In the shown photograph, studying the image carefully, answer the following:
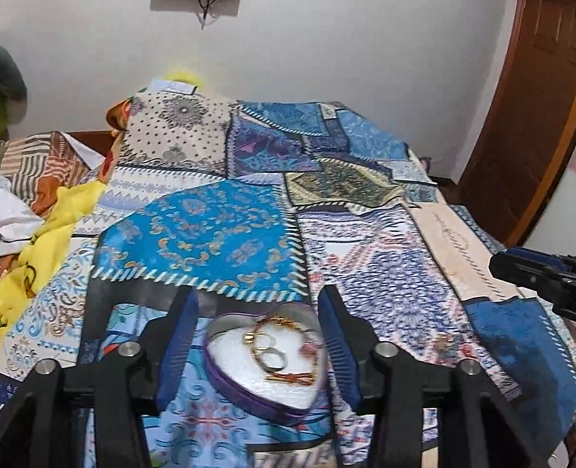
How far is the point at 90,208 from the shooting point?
41.5cm

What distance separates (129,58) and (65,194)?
1020mm

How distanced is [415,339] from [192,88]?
73.3cm

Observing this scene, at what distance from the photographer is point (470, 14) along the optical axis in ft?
4.170

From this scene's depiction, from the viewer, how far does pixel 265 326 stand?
240 mm

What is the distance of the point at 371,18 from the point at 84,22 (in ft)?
4.778

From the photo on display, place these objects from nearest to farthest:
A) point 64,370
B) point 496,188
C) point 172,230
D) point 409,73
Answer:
point 64,370
point 172,230
point 409,73
point 496,188

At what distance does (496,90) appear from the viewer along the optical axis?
1.600 metres

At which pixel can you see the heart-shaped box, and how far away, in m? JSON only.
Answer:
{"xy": [270, 378], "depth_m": 0.201}

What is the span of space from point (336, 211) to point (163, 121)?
0.398 metres

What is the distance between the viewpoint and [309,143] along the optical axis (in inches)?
28.99

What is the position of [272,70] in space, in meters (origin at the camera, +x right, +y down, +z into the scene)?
(-0.063, -0.818, 1.329)

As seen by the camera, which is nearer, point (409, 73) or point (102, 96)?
point (102, 96)

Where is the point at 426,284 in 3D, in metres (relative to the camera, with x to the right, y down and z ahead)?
(0.147, 0.054, 0.288)

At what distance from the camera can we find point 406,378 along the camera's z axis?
0.068 m

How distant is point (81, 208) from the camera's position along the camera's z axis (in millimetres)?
407

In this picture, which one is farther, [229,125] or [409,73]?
[409,73]

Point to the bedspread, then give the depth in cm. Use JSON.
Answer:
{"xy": [210, 235], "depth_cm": 32.8}

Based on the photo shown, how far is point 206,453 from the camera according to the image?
159 mm
